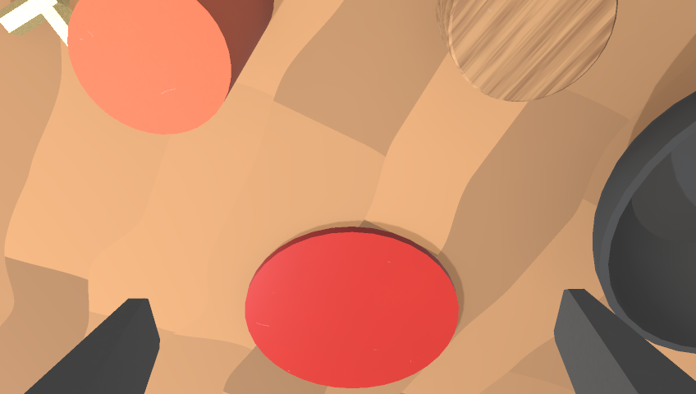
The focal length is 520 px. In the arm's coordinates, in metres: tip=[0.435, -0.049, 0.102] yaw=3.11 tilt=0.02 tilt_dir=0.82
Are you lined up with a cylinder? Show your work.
Cylinder: at (163, 57)
Going straight down, the gripper lands at: (355, 85)
Offset right in the image ~ -0.041 m
Offset up in the image ~ 0.032 m
Image right, in the arm's axes = (cos(yaw), sin(yaw)) = (cos(3.11), sin(3.11)) = (-1.000, 0.032)
Image up, in the arm's axes = (-sin(yaw), cos(yaw)) = (-0.032, -1.000)
Move = offset right * image right + offset up * image up = -0.041 * (-1.000, 0.032) + 0.032 * (-0.032, -1.000) = (0.040, -0.033) m
Goal = tip + move = (0.435, -0.049) + (0.040, -0.033) = (0.475, -0.082) m
Distance to move = sqrt(0.040**2 + (-0.033)**2) = 0.052 m
Lined up (within 0.02 m)? 0.052 >= 0.02, so no
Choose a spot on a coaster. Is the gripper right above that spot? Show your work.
Coaster: at (351, 307)
Going straight down, the gripper lands at: (355, 85)
Offset right in the image ~ -0.003 m
Offset up in the image ~ -0.105 m
Image right, in the arm's axes = (cos(yaw), sin(yaw)) = (cos(3.11), sin(3.11)) = (-1.000, 0.032)
Image up, in the arm's axes = (-sin(yaw), cos(yaw)) = (-0.032, -1.000)
Move = offset right * image right + offset up * image up = -0.003 * (-1.000, 0.032) + (-0.105) * (-0.032, -1.000) = (0.006, 0.105) m
Goal = tip + move = (0.435, -0.049) + (0.006, 0.105) = (0.441, 0.056) m
Distance to move = sqrt(0.006**2 + 0.105**2) = 0.105 m
Lined up (within 0.02 m)? 0.105 >= 0.02, so no
